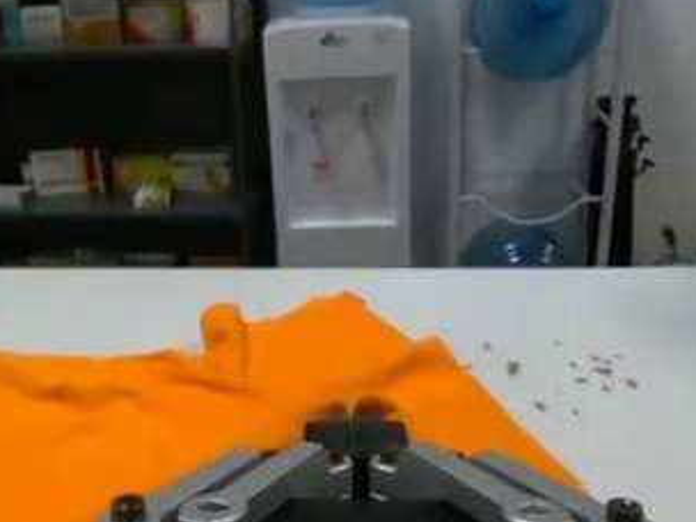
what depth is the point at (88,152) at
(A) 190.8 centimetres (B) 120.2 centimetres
(A) 190.8 centimetres
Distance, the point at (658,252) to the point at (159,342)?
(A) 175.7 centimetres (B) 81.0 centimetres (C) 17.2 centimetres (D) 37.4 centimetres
(A) 175.7 centimetres
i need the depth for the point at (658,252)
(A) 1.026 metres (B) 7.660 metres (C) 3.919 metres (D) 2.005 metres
(D) 2.005 metres
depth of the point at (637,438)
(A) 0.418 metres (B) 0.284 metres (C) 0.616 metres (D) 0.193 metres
(A) 0.418 metres
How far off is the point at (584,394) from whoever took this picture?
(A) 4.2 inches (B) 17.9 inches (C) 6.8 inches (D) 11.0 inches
(B) 17.9 inches
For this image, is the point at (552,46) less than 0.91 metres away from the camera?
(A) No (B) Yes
(A) No
